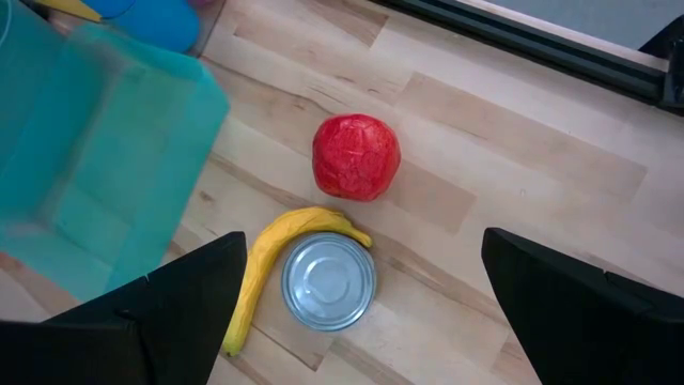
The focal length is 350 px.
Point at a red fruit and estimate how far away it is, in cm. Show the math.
Location: (357, 153)
Endpoints: (313, 157), (400, 157)
Size in the image = 400 - 313 = 87 px
Real size: about 7.2 cm
Depth = focal length * real size / size in the image = 350 * 7.2 / 87 = 29.0 cm
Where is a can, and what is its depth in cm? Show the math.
Location: (328, 268)
Endpoints: (309, 325), (348, 237)
Size in the image = sqrt((348 - 309)^2 + (325 - 237)^2) = 96 px
Real size: about 8.3 cm
Depth = focal length * real size / size in the image = 350 * 8.3 / 96 = 30.3 cm
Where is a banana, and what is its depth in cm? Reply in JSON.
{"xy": [307, 219], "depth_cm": 32.3}
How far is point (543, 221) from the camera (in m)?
0.305
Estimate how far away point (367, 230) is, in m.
0.339
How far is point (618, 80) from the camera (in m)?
0.298
